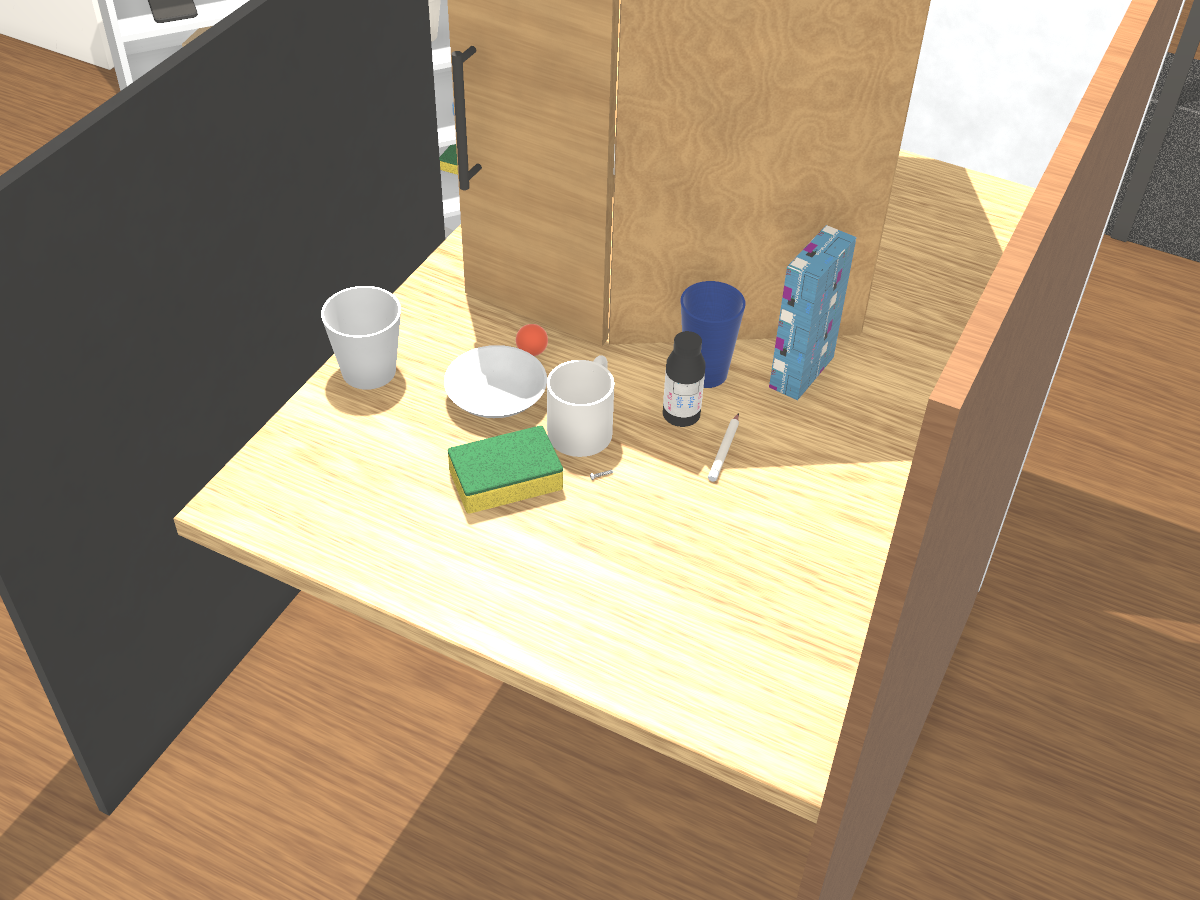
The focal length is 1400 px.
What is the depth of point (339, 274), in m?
2.241
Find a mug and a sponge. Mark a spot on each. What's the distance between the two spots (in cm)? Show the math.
Mug: at (580, 420), depth: about 149.3 cm
Sponge: at (505, 469), depth: about 147.1 cm
Offset across the image: about 9.4 cm
Depth offset = 149.3 - 147.1 = 2.2 cm
Distance = sqrt(offset across the image^2 + depth offset^2) = sqrt(9.4^2 + 2.2^2) = 9.7 cm
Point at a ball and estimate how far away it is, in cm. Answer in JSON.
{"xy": [532, 339], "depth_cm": 161.7}
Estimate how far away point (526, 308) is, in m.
1.680
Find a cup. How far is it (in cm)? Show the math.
Location: (713, 334)
Edge pixels: (713, 281), (713, 386)
Size in pixels = 386 - 281 = 105 px
True size: about 11.9 cm
Depth = focal length * true size / size in pixels = 1400 * 11.9 / 105 = 158.7 cm
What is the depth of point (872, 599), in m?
1.405
